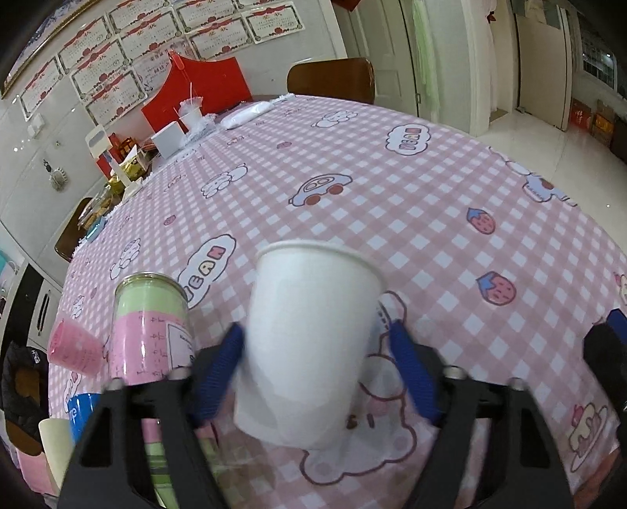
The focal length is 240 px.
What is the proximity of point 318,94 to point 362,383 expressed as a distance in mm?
789

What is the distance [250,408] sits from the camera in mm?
86

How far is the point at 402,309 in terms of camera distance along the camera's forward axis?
0.148 m

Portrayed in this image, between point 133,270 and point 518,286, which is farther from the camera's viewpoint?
point 133,270

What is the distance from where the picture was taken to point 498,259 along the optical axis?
0.474 ft

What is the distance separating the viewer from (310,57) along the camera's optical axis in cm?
93.0

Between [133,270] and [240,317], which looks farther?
[133,270]

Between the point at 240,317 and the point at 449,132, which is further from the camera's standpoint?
the point at 449,132

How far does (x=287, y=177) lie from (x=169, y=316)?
209 millimetres

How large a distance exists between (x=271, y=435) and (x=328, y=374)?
3.6cm

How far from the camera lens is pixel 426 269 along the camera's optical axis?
0.523 feet

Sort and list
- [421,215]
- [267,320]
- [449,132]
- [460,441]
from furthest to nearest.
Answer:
[449,132]
[421,215]
[267,320]
[460,441]

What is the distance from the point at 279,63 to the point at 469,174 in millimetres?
1170

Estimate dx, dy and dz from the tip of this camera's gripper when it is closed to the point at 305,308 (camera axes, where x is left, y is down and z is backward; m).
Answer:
(0.004, -0.016, 0.036)

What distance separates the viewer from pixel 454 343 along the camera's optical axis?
0.123m

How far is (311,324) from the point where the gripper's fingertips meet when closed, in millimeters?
40

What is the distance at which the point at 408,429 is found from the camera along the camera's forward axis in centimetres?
10.2

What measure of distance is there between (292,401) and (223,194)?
289 mm

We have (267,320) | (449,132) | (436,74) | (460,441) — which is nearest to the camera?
(460,441)

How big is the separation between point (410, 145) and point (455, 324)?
0.231 metres

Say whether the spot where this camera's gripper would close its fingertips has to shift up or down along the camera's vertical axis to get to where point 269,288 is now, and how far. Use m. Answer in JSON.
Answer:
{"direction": "up", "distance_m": 0.023}

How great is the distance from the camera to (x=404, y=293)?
6.06 inches

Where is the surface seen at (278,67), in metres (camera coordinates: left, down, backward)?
(0.183, -0.968, -0.898)

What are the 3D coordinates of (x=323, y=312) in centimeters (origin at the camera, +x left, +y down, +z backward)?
(-0.3, 2.0, -9.4)

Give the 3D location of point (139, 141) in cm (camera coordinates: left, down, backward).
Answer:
(79.0, -54.3, -76.5)

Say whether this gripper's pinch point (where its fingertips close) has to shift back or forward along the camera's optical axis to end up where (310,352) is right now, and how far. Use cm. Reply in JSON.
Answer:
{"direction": "back", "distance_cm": 4.1}

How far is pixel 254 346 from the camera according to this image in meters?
0.097
